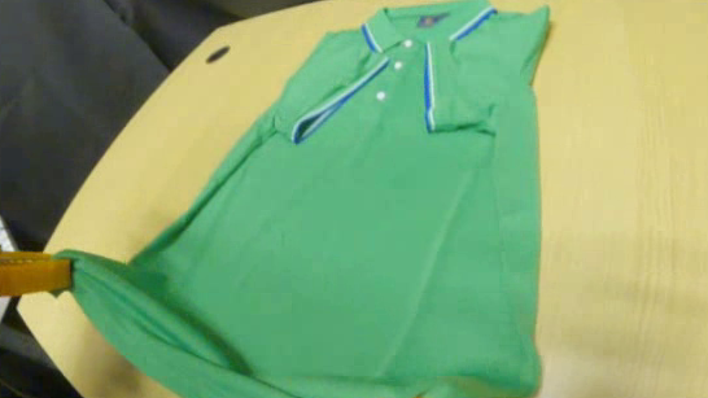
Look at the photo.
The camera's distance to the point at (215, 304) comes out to 33.1 centimetres.
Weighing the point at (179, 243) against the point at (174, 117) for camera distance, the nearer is the point at (179, 243).
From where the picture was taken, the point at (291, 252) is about 33.2 centimetres away.
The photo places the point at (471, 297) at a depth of 24.3 centimetres.
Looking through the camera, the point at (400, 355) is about 23.8 centimetres away.
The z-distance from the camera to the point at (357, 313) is 27.1 centimetres.
